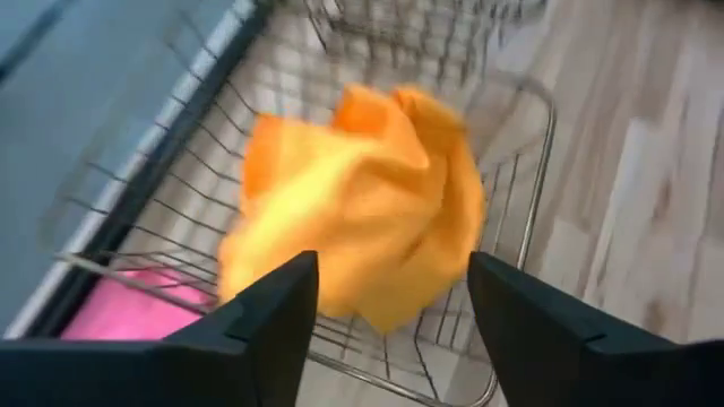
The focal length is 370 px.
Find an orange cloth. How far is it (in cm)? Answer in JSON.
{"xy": [363, 187], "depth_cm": 23.1}
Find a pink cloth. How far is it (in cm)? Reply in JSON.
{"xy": [121, 314], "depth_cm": 31.1}
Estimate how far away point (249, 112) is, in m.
0.376
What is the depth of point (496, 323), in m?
0.088
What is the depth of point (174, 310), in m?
0.314
